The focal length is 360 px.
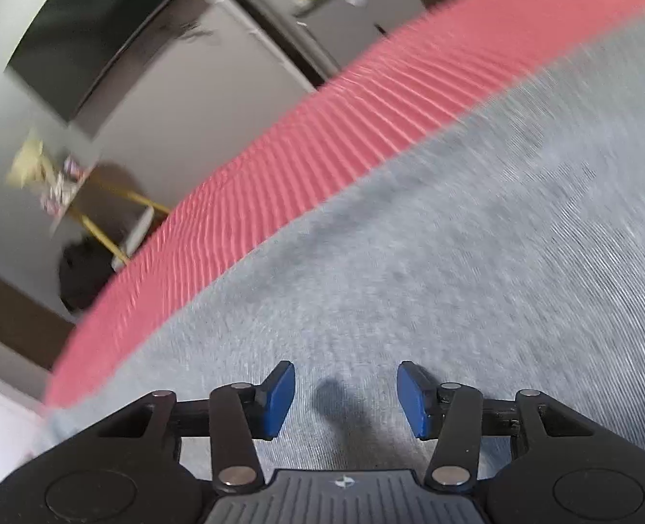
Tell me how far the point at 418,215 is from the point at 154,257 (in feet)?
1.390

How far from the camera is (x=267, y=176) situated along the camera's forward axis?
1.268 feet

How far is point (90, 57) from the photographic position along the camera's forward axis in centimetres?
121.5

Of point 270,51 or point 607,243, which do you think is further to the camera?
point 270,51

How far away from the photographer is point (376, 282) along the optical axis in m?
0.185

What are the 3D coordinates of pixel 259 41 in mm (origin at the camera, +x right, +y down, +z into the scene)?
(-258, -868, 1216)

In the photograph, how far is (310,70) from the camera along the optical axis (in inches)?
53.52

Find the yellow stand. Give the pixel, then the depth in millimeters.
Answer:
[96, 232], 1511 millimeters

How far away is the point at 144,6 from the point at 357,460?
5.794 ft

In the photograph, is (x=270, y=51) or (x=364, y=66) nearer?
(x=364, y=66)

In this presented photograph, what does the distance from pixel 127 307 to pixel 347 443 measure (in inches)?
17.79

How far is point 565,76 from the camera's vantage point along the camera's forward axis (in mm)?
182

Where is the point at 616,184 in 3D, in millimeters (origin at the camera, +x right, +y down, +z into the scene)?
(136, -39, 124)

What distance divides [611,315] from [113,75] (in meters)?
1.969

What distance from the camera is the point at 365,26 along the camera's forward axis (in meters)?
1.083

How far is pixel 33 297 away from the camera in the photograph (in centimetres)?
209.5

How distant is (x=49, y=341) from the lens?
2.364m

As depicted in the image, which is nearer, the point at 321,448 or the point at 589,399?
the point at 589,399
